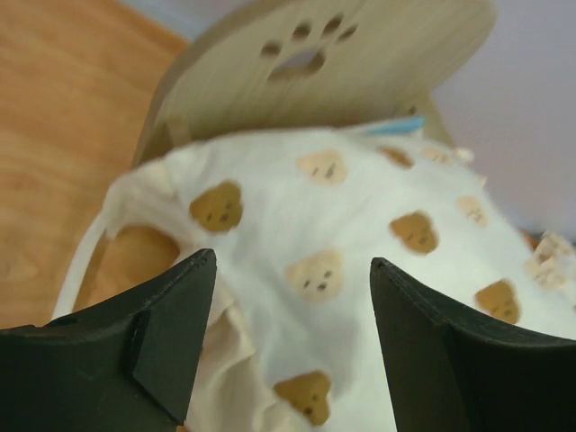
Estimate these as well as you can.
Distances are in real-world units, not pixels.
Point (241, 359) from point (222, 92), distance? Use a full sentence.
Measured in 3D, the distance from point (241, 359) to point (222, 92) is 197 mm.

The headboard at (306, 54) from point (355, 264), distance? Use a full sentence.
Measured in 3D, the distance from the headboard at (306, 54) to point (355, 264) is 172 mm.

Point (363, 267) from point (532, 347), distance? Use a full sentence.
Measured in 3D, the distance from point (363, 267) to point (532, 347) is 187 mm.

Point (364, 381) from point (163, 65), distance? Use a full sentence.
Measured in 3D, the distance from point (364, 381) to point (163, 65) is 411 mm.

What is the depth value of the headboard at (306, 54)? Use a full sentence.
The scene depth at the headboard at (306, 54) is 282 mm.

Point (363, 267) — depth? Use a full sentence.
Point (363, 267) is at a depth of 234 mm.

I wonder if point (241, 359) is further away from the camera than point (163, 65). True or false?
False.

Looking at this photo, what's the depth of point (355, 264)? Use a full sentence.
The camera's distance to point (355, 264) comes out to 235 mm.

